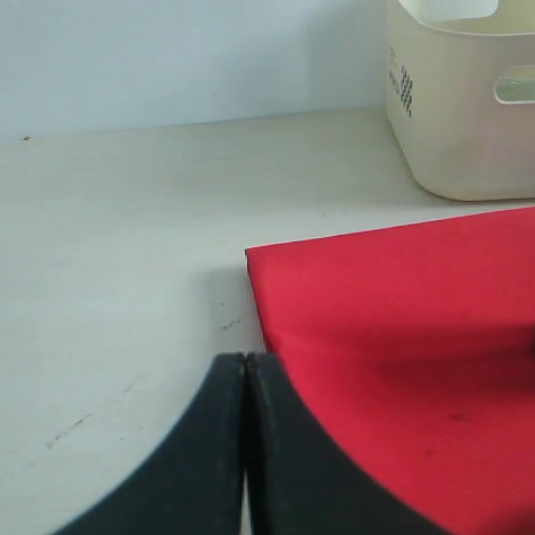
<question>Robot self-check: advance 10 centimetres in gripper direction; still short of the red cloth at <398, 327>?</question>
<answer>yes</answer>
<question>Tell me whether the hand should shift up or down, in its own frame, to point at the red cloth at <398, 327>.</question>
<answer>down</answer>
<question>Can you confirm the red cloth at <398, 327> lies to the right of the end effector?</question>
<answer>yes</answer>
